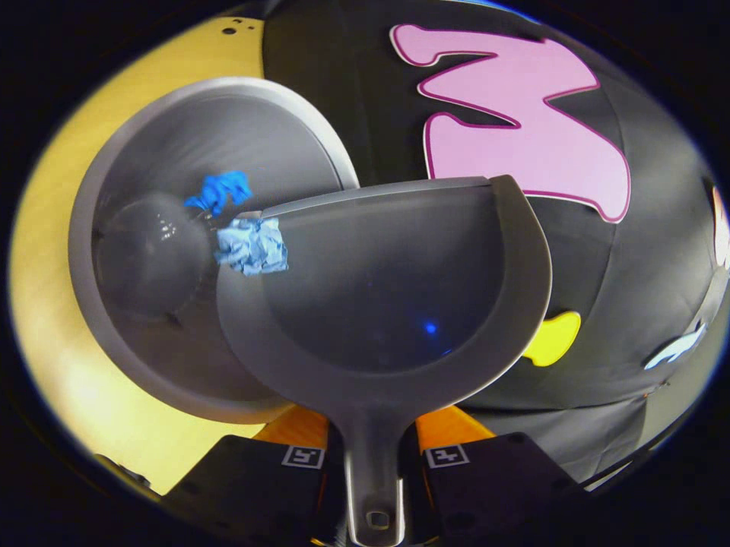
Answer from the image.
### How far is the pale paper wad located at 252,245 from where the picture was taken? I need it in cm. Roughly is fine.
16cm

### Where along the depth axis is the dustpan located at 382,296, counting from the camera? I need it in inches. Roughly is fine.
7in

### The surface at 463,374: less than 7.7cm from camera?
no

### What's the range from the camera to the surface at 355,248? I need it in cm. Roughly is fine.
17cm

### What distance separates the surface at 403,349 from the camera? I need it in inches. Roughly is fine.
6in

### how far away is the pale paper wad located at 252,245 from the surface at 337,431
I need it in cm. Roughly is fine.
15cm

